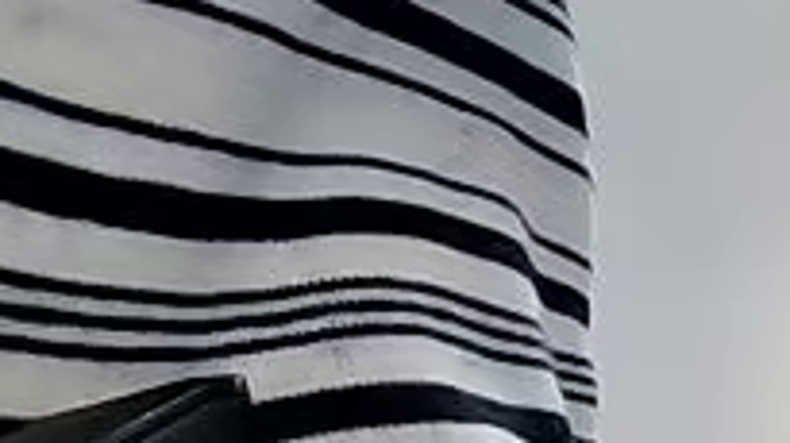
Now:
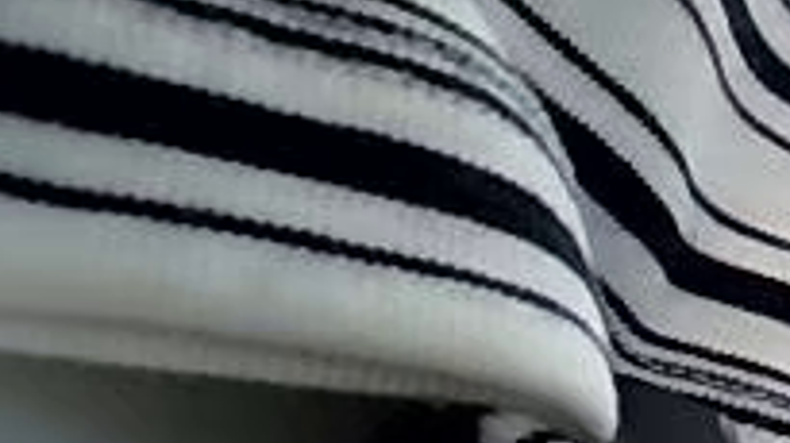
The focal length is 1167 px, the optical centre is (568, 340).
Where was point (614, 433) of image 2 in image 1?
moved
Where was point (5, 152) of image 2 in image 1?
out of view
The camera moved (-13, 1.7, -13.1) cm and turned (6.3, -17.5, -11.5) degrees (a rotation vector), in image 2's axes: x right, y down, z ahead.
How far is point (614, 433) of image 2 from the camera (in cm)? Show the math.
Same point in image 1: it moved, so can't triangulate
Estimated depth ≈ 7.5 cm
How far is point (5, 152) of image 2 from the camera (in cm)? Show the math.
Same point in image 1: out of view, so can't triangulate
Estimated depth ≈ 7.2 cm
